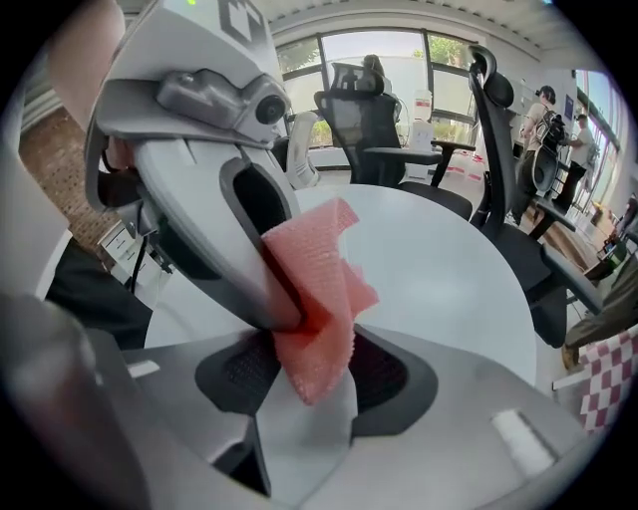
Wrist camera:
Query: I'd like to know the distance between the spot at (291,292) and the spot at (264,203). Give it in m.
Result: 0.063 m
Query: Q: distance between the spot at (376,280) and the spot at (318,221) in m?
Result: 0.103 m
Query: what is the distance from camera to the spot at (376,280) minus the distance to the spot at (291,292)
Give it in m.
Result: 0.068 m
Query: By how much does the camera's distance to the spot at (264,203) exceed its distance to the spot at (232,179) in m?
Result: 0.034 m
Query: Tell me how far into the scene the spot at (244,144) sits, measured from the camera. Give it in m.
Result: 0.078 m
Query: Need depth of the spot at (318,221) from the camera. Give it in m.
Result: 0.069 m
Query: What distance is the spot at (379,209) from the camera at in m?
Result: 0.226 m
